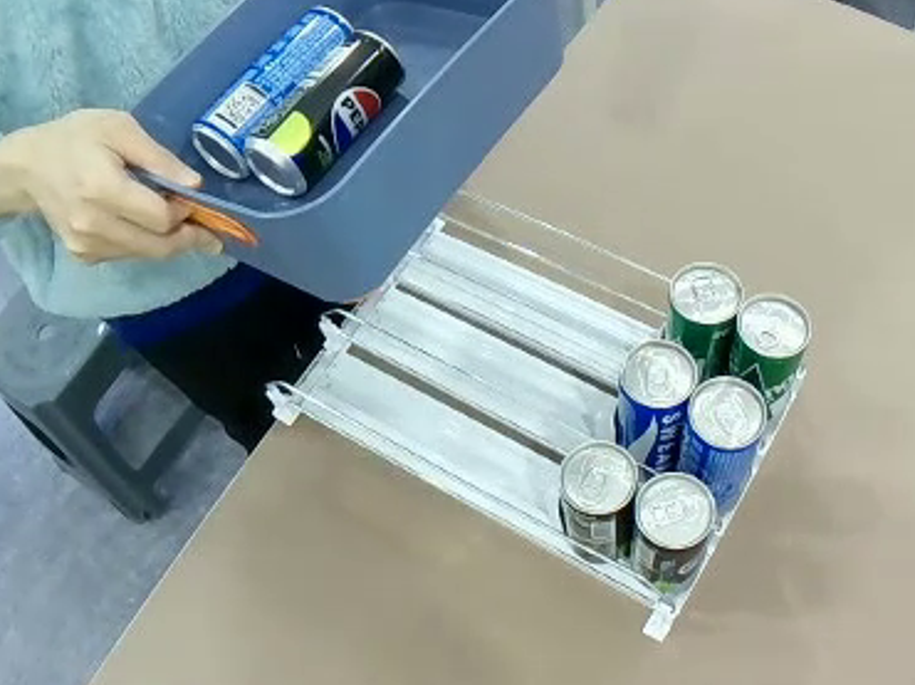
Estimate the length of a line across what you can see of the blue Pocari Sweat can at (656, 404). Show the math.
True span ≈ 4.6 cm
Edges: (619, 397), (687, 411)
Span in the image = √((687 - 619)² + (411 - 397)²) = 69 px
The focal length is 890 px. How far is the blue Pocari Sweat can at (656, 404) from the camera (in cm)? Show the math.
Depth = focal length × true span / span in the image = 890 × 4.6 / 69 = 59.3 cm
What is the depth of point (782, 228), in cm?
77.0
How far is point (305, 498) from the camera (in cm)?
73.4
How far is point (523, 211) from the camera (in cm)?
81.7
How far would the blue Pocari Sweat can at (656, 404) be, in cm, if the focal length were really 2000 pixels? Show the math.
Depth = focal length × true span / span in the image = 2000 × 4.6 / 69 = 133.3 cm
